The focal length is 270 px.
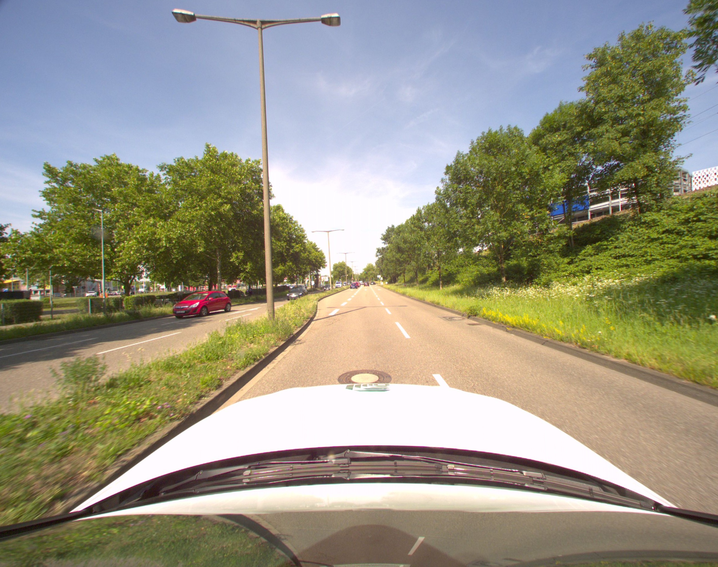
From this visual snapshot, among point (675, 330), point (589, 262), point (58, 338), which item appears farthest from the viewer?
point (589, 262)

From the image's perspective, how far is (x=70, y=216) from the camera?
23.4 meters

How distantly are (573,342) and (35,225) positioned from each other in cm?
4105

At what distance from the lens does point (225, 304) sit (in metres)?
18.0

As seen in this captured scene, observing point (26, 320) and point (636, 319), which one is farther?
point (26, 320)

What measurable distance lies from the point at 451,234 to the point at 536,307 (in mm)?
9818

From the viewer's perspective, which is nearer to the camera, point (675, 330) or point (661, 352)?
point (661, 352)

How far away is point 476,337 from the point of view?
7.24 metres

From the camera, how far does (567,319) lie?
660 centimetres

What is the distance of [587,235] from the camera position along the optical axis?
686 inches

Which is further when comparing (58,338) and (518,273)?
(518,273)

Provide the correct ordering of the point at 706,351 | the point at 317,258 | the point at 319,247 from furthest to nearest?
the point at 319,247 → the point at 317,258 → the point at 706,351

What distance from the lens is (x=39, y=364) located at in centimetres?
614

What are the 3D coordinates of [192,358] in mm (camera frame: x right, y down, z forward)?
(-3031, 1330, 4746)

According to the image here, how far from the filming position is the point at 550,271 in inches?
747

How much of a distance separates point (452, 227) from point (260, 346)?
14009 millimetres

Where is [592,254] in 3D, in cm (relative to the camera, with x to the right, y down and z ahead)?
(1400, -163, 1647)

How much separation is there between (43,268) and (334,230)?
3096 cm

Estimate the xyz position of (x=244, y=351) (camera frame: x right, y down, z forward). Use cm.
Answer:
(-229, 131, 514)

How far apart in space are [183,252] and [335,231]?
22.1 m

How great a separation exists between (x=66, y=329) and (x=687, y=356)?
1907cm

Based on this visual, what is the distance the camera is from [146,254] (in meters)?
22.6

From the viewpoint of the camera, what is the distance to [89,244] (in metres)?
24.7
